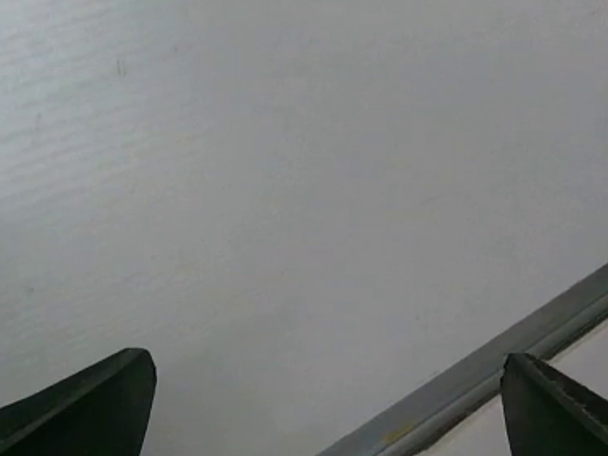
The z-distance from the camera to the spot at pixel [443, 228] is 362 millimetres.
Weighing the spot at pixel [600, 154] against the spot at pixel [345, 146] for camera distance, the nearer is the spot at pixel [345, 146].
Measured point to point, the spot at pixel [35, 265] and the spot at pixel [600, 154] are 353 millimetres apart.
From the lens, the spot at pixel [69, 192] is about 274 millimetres away.
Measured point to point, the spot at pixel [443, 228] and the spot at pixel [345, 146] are 76 millimetres apart.
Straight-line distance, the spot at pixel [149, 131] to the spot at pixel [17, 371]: 115 millimetres.
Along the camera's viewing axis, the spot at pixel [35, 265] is 266 millimetres out.
